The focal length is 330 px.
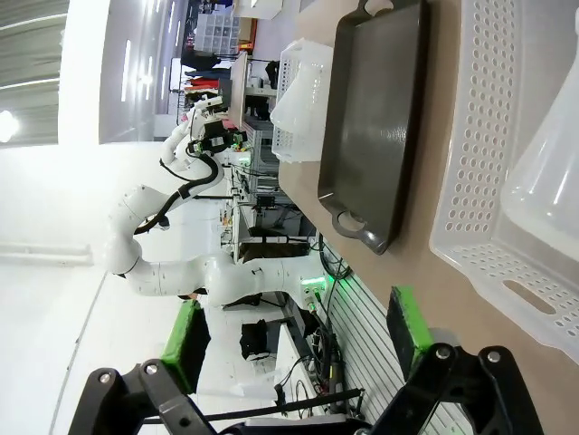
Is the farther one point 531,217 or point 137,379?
point 531,217

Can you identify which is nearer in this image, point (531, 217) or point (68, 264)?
point (531, 217)

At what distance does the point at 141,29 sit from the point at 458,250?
3.95m

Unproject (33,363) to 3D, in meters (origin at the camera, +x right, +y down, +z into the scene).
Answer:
(-1.678, 0.901, 1.492)

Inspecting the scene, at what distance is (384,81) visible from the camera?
19.92 inches

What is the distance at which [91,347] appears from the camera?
1.80 m

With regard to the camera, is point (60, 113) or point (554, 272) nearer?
point (554, 272)

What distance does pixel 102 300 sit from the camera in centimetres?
220.3

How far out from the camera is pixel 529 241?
0.836 ft

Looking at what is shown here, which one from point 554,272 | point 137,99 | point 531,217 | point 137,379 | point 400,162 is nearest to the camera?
point 137,379

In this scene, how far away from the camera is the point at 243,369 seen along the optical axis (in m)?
2.06

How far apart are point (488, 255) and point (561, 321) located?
0.10 metres

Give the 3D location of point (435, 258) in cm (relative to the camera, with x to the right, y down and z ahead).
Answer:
(18.1, 4.4, 39.3)

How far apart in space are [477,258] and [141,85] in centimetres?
390.0

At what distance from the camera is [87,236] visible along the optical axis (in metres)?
2.38

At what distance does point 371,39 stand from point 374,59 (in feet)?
0.15

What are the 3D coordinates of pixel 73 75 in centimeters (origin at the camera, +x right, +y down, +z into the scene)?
(-208.5, -140.1, 238.2)

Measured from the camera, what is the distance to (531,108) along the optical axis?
9.64 inches

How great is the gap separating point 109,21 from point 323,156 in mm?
3047

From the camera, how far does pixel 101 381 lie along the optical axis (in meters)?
0.08

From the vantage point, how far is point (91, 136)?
8.522 feet

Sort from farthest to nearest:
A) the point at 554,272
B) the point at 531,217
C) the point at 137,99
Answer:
the point at 137,99 > the point at 554,272 > the point at 531,217

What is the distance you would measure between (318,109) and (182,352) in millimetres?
736
